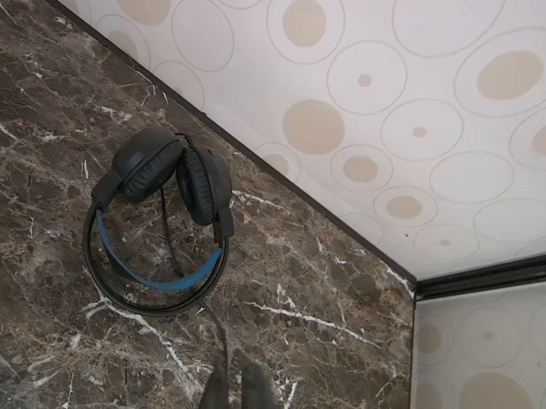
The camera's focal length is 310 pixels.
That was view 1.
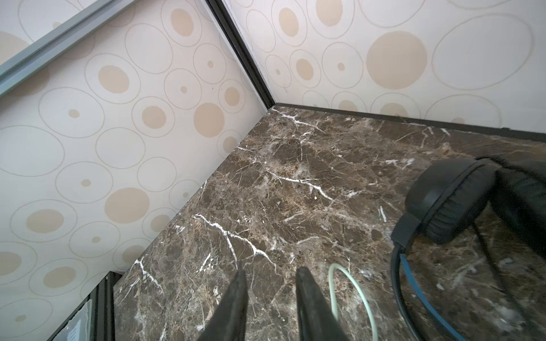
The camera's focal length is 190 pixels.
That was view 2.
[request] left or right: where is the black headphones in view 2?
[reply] right
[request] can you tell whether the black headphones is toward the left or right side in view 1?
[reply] left
